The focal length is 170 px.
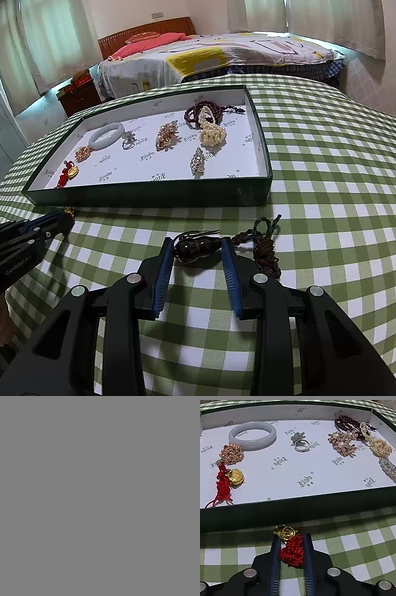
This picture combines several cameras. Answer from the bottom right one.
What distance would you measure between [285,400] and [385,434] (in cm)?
24.2

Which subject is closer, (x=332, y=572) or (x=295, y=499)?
(x=332, y=572)

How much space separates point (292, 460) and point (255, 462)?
0.146ft

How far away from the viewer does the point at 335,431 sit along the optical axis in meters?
0.261

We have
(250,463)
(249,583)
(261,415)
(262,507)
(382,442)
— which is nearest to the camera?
(249,583)

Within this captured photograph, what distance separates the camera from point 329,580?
0.074 meters

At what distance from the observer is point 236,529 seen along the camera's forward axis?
0.132 metres

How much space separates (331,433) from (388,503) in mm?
150

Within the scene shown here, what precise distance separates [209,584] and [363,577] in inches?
4.76

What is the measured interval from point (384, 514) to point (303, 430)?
17.3cm

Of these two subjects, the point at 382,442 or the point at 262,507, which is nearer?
the point at 262,507

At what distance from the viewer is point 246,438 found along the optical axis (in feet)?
0.730

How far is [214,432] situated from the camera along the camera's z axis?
234 millimetres

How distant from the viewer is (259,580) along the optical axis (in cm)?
7.5

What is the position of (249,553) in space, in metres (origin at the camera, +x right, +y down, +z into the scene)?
(-0.038, 0.044, 0.123)

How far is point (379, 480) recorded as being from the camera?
19.1 centimetres

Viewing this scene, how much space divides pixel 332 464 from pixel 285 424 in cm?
11.7

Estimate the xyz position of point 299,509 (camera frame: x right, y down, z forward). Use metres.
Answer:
(0.001, 0.009, 0.126)

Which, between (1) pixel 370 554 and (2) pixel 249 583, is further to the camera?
(1) pixel 370 554

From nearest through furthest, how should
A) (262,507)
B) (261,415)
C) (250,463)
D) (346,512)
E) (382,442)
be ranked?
(262,507) → (346,512) → (250,463) → (382,442) → (261,415)

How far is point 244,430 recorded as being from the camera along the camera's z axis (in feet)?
0.779

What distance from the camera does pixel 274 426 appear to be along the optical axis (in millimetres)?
252

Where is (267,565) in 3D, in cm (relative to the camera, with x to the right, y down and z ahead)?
(-1.7, 3.7, 8.7)
